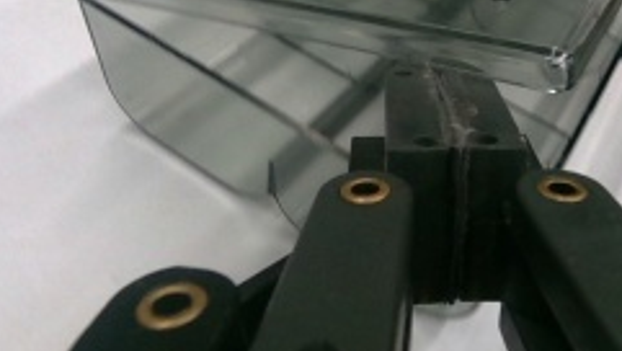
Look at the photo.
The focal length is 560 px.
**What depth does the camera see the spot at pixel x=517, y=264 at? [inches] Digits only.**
3.2

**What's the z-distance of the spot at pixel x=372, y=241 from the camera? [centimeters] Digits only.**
6.9

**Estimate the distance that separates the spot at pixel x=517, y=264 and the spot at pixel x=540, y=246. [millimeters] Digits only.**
14

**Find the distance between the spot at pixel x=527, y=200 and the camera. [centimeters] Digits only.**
7.4

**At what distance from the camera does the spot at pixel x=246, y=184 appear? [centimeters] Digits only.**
16.4

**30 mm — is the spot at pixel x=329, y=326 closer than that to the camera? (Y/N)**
N

